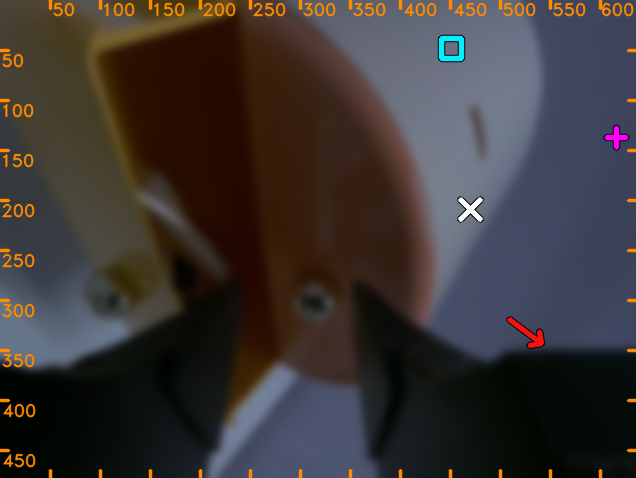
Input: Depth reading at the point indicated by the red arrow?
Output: 0.562 meters
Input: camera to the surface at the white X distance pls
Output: 0.169 meters
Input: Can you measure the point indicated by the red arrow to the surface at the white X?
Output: 0.494 meters
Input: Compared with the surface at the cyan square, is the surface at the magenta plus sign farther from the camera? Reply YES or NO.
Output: YES
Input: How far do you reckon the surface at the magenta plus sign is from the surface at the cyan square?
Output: 0.298 meters
